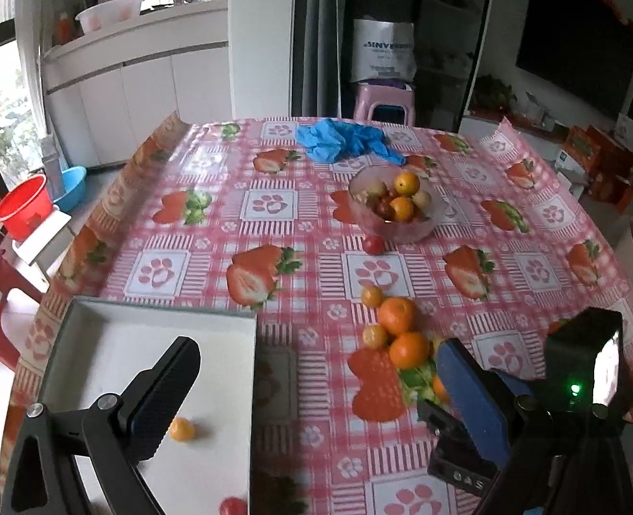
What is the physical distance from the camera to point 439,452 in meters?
0.148

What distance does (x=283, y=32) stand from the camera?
3.114 feet

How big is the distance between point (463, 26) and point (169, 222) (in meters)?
1.880

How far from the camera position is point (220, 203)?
39.7 centimetres

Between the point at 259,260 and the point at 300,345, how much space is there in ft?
0.371

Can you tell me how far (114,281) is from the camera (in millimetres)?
294

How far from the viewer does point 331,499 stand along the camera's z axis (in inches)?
6.79

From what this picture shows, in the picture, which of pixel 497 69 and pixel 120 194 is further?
pixel 497 69

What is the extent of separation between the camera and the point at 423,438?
206 mm

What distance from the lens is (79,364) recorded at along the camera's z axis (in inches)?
8.53

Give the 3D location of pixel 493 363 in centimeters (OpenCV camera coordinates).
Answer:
(18.1, 10.9, 25.1)

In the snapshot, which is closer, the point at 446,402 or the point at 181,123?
the point at 446,402

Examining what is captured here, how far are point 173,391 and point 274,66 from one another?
1306 millimetres

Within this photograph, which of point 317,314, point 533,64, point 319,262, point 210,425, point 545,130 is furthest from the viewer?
point 545,130

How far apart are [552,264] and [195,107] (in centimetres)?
150.5

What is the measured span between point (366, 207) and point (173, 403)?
0.929ft

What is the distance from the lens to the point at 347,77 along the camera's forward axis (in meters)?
1.170

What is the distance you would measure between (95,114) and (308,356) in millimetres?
1690

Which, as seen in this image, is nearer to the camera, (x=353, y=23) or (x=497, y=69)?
(x=353, y=23)

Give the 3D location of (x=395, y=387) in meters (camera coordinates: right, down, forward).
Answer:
(0.070, 0.116, 0.241)

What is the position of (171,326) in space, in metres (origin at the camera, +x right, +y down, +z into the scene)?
(-0.141, 0.067, 0.259)

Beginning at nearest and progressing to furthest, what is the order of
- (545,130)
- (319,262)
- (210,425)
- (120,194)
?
(210,425), (319,262), (120,194), (545,130)

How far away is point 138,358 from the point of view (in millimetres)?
235
